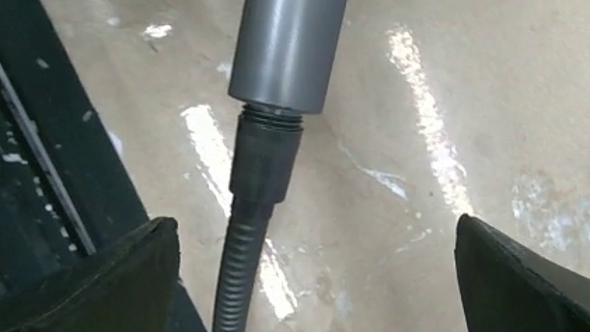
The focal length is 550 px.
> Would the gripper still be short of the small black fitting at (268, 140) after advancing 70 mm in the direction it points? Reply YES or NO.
NO
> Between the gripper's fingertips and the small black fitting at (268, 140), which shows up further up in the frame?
the small black fitting at (268, 140)
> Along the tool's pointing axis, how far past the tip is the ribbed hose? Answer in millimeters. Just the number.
19
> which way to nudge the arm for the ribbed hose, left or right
left
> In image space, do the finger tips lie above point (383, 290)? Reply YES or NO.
YES
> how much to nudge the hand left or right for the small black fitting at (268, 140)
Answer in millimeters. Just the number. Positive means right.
-15
